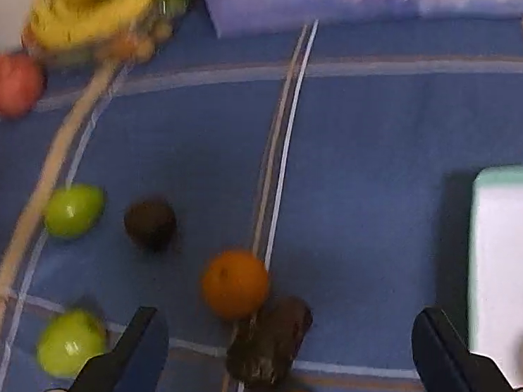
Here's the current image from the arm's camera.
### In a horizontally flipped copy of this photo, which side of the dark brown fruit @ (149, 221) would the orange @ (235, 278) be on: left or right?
left

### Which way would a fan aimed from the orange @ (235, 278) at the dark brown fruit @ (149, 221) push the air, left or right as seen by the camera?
left

